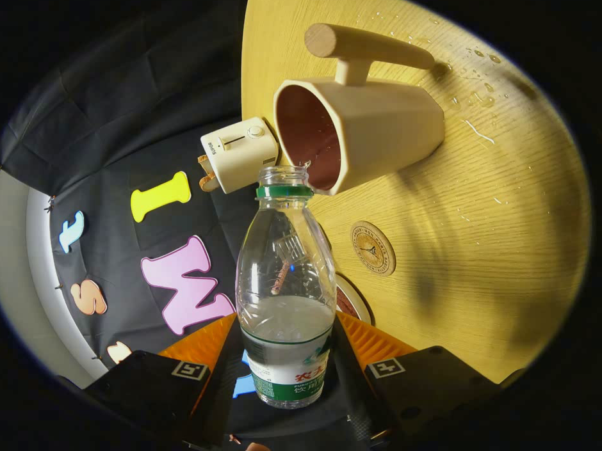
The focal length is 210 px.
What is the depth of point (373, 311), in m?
0.418
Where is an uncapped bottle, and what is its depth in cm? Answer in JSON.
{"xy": [285, 291], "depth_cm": 10.3}
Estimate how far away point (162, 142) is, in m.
0.788
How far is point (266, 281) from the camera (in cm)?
10.4
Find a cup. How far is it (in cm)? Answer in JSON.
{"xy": [367, 134], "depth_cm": 9.9}
